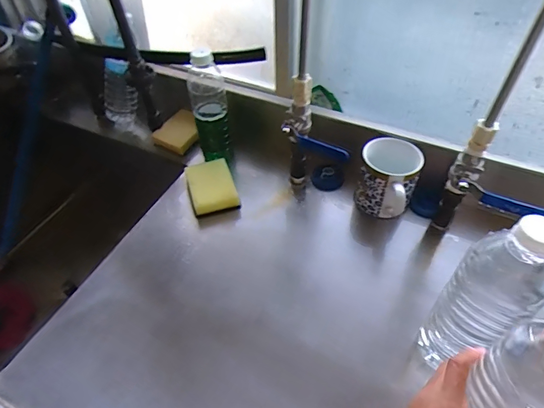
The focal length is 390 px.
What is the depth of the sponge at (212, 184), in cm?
67.7
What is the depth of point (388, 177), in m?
0.575
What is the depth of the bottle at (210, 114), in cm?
67.0
